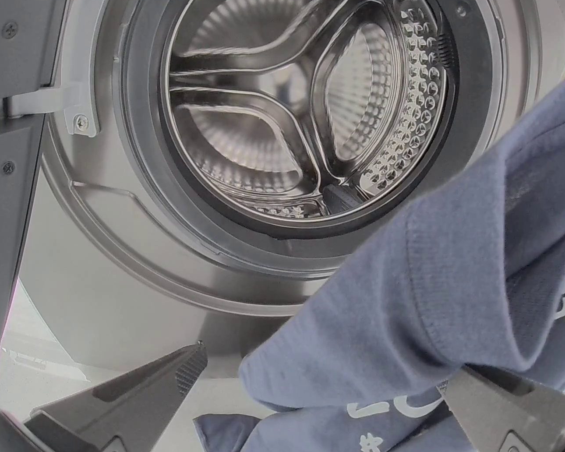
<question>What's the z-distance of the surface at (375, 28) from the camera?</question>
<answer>317 mm</answer>
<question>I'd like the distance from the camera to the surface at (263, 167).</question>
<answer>462 mm</answer>
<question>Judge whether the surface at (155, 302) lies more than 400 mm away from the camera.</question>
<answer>No</answer>
